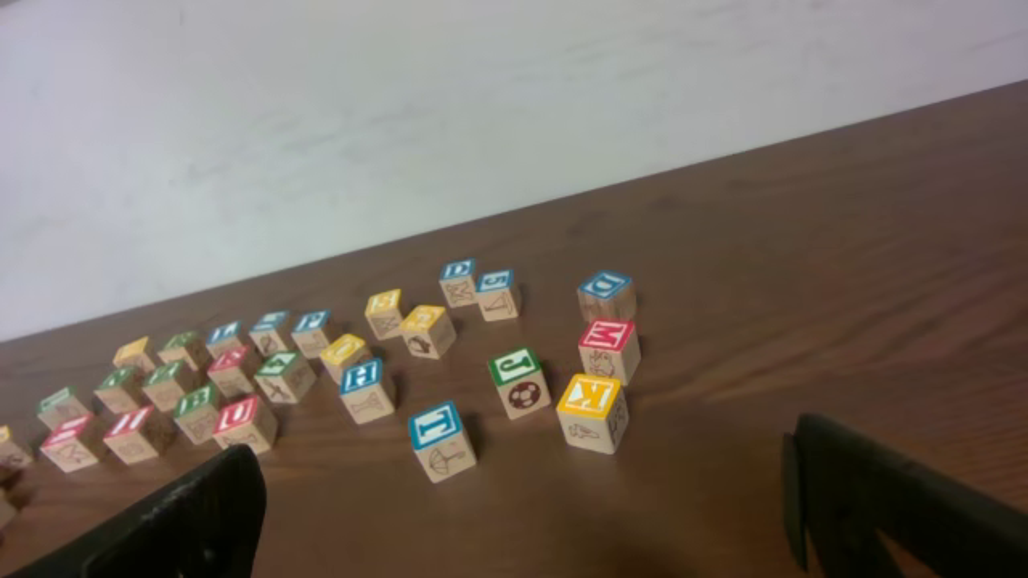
Can you tell how far the block near [444, 451] is from the camera? In inches, please. about 12.0 inches
Can you estimate how wide the small pale wooden cube near [429, 334] actually is? In inches, please. about 1.7 inches
In this image, is the block near [444, 451] narrower than 0.52 inches? (Y/N) N
